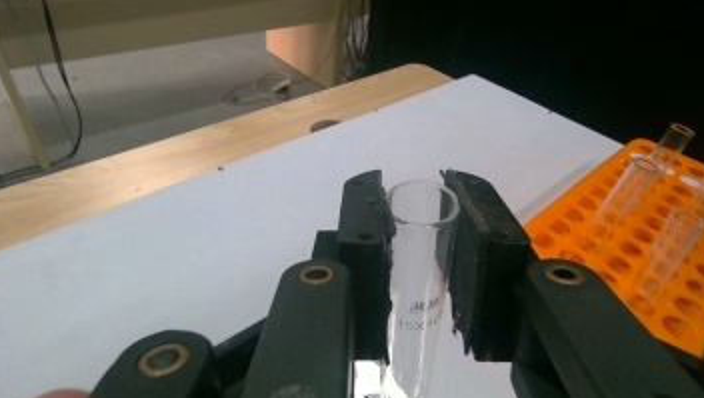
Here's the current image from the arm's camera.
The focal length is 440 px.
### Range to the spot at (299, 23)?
176.2 cm

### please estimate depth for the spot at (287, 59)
219.0 cm

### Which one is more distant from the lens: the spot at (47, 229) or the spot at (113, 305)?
the spot at (47, 229)

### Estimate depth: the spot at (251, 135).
48.5 cm

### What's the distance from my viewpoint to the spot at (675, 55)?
89.7 cm

